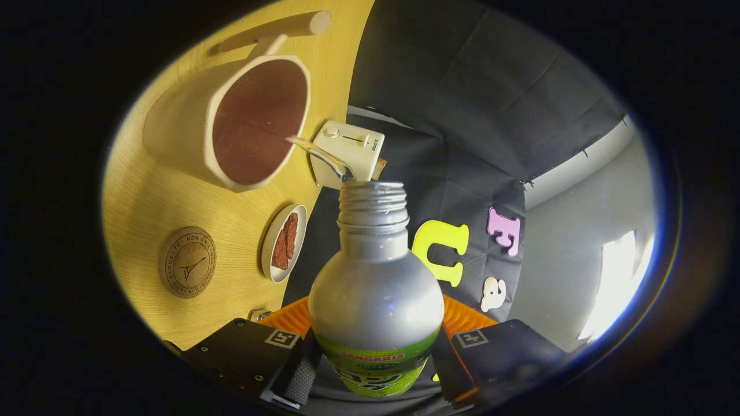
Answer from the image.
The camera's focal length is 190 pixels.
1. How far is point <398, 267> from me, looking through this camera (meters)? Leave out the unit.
0.077
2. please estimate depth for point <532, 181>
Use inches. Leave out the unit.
44.3
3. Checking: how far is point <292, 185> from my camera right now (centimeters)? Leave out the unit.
40.8
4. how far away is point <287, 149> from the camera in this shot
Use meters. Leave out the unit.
0.107
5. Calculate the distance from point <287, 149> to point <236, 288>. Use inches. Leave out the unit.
11.9
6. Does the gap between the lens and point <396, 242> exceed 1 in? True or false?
True
